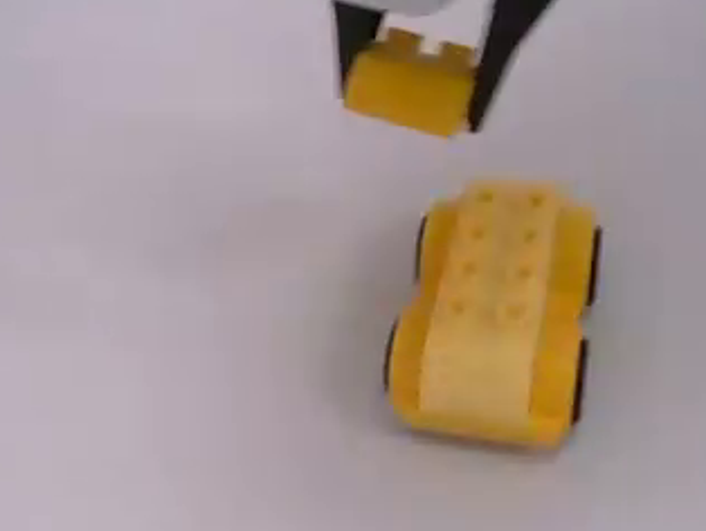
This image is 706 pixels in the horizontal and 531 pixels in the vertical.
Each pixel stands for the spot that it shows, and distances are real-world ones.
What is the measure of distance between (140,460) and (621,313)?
0.172 m

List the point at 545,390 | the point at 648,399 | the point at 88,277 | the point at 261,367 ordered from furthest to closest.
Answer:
the point at 88,277 > the point at 261,367 > the point at 648,399 > the point at 545,390

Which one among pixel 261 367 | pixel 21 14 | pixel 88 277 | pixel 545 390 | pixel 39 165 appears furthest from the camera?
pixel 21 14

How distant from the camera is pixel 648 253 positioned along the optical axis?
32.3cm

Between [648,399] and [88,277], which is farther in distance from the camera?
[88,277]

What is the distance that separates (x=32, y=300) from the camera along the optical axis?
1.136 feet

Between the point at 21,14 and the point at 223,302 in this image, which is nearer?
the point at 223,302

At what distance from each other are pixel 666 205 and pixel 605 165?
0.030 meters

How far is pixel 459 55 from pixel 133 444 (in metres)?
0.165

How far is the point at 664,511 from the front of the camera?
0.846ft

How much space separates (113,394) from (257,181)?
0.115 metres

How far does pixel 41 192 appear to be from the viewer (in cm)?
39.1

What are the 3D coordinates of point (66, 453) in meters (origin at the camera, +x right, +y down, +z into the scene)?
(-0.100, 0.065, 0.296)

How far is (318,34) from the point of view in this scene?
0.442m

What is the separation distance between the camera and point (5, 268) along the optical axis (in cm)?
36.1

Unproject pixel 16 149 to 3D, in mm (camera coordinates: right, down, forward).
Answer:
(-162, -56, 414)

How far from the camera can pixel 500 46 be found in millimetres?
229

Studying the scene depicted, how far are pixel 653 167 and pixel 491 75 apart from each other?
5.57 inches

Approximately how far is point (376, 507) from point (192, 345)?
9.6cm

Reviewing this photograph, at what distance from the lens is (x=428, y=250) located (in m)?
0.303

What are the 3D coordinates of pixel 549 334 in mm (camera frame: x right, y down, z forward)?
(59, 21, 271)

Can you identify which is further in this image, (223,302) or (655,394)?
(223,302)

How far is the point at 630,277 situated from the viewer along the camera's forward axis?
0.317 metres
